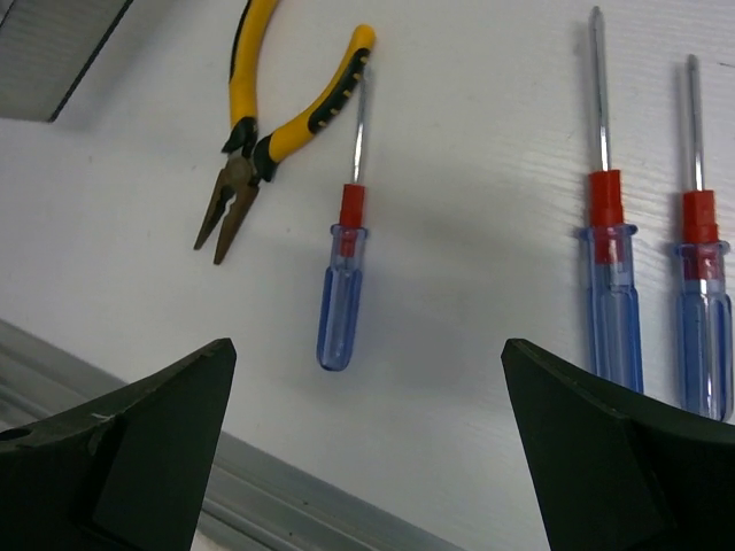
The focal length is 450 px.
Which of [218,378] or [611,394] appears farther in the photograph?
[218,378]

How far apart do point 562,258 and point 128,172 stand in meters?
0.271

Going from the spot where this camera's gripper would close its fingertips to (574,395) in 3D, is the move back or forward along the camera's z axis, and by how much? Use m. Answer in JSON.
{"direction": "back", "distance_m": 0.051}

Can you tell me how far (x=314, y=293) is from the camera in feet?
0.862

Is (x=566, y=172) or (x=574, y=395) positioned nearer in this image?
(x=574, y=395)

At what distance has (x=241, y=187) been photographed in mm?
259

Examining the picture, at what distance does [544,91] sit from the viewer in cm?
21.1

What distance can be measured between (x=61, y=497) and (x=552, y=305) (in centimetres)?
20.6

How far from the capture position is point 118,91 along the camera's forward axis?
290 millimetres

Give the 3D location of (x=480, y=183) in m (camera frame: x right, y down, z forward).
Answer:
(0.054, -0.048, 0.225)

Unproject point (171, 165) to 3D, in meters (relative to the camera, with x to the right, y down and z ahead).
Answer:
(-0.127, -0.071, 0.283)

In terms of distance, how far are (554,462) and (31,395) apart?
41.1 cm

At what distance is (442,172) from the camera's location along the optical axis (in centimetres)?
23.0

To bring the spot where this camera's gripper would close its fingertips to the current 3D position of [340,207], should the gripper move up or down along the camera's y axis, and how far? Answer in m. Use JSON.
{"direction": "up", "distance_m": 0.063}

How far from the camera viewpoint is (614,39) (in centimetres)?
19.9

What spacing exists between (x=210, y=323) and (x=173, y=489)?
0.195 meters

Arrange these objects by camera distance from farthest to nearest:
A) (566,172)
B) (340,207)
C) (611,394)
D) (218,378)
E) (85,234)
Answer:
(85,234), (340,207), (566,172), (218,378), (611,394)

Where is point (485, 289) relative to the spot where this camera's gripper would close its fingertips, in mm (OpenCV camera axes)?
(59, -18, 82)

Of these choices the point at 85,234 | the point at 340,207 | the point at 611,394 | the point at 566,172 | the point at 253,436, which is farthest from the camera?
the point at 85,234

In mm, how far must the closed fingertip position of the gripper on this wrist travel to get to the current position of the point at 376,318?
103

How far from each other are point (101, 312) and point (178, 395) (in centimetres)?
25.8

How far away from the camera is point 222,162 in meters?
0.271

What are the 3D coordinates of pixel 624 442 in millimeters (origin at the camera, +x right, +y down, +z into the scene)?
(44, 29, 79)

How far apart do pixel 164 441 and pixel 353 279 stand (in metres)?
0.151

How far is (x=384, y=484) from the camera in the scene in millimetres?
264

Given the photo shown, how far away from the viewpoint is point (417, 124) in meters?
0.232

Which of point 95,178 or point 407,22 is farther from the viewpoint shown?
point 95,178
